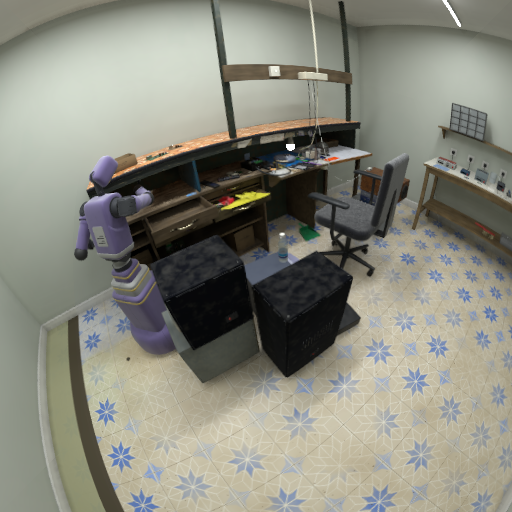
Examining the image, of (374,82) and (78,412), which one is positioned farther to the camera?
(374,82)

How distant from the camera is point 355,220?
5.128 feet

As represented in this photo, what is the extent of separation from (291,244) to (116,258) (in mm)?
1621

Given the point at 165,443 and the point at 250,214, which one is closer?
the point at 165,443

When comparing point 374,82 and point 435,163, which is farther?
point 374,82

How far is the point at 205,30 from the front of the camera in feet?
3.98

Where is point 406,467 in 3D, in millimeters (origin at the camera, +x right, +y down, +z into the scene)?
(795, 1117, 674)

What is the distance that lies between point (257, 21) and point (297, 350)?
261.0 cm

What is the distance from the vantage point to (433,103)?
170.6cm

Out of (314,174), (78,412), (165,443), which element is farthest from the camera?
(314,174)

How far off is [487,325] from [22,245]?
3.83 metres

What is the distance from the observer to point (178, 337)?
1.07 meters

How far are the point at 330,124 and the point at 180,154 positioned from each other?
136.8cm

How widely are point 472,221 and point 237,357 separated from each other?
284.9 centimetres

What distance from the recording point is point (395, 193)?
1.32 meters

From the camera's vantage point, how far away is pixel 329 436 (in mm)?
936

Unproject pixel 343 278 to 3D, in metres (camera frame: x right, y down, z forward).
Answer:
(0.397, 0.102, 1.004)

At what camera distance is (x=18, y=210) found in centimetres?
107.8

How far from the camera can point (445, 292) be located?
1.53 m

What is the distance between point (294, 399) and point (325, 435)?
0.932 ft

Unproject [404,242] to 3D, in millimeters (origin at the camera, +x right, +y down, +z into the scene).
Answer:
(1563, -142, 2108)

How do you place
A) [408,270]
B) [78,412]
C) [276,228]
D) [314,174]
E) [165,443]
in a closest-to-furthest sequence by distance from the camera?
[165,443] < [78,412] < [408,270] < [314,174] < [276,228]

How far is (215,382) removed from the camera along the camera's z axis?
4.161 ft
